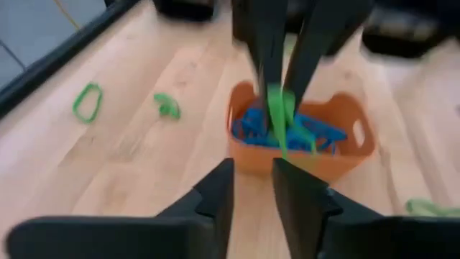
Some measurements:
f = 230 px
In which lateral direction, left or right, does the orange basket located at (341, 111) sit relative to the gripper? right
What depth would a depth sensor at the camera report for the orange basket (cm)? 29.0
